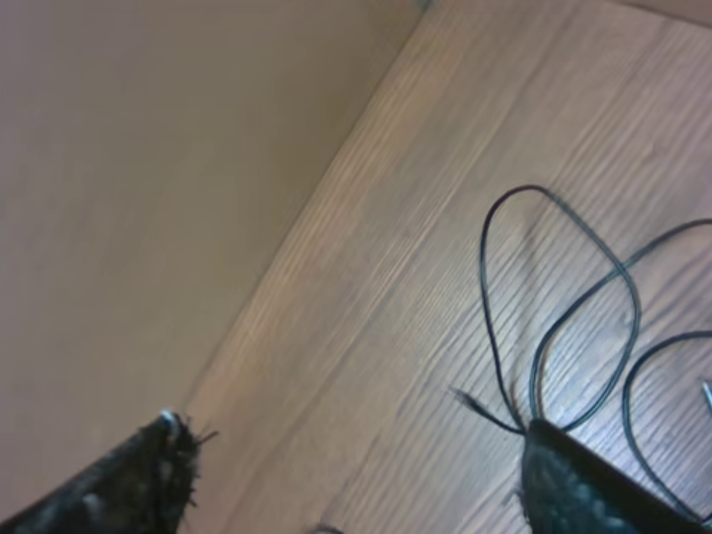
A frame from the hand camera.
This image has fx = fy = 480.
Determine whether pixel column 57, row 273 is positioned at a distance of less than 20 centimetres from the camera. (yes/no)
No
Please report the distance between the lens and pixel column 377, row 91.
60.0 centimetres
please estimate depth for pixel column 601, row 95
45.6 centimetres
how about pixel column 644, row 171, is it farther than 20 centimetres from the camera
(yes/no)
Yes
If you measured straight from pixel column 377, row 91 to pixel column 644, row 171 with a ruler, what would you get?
32.0 centimetres
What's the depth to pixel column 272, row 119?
52.3 centimetres
